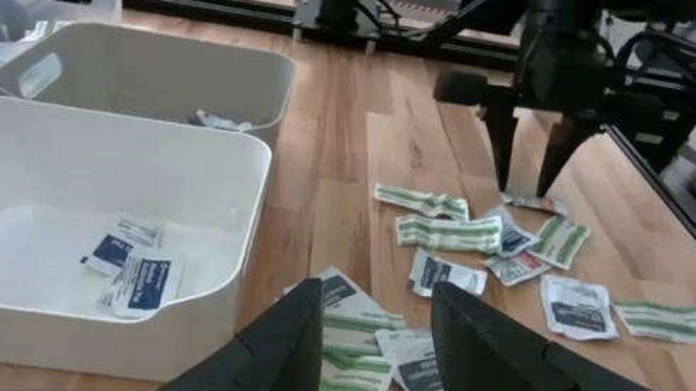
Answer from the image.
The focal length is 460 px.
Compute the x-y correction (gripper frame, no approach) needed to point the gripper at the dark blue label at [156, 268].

left 12.8 cm, down 6.6 cm

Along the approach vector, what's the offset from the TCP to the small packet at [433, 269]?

21.2 cm

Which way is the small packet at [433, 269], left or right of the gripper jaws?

right

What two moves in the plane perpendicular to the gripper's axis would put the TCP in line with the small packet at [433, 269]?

right 5.5 cm, down 8.8 cm

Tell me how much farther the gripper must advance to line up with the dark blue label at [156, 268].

16.6 cm

